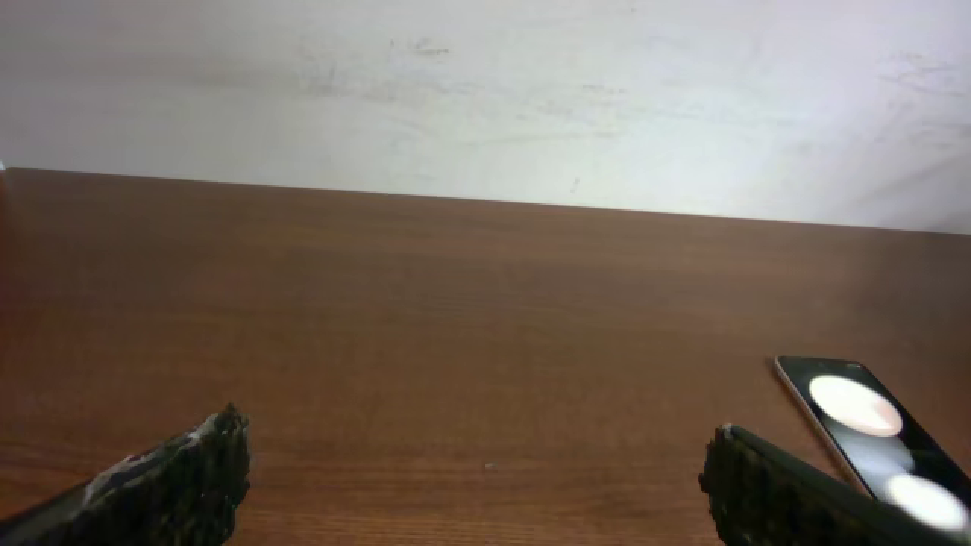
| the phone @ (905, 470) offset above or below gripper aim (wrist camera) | Down 17.0 centimetres. |
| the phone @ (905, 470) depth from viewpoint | 30.2 centimetres. |
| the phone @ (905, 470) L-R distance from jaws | Right 26.0 centimetres. |
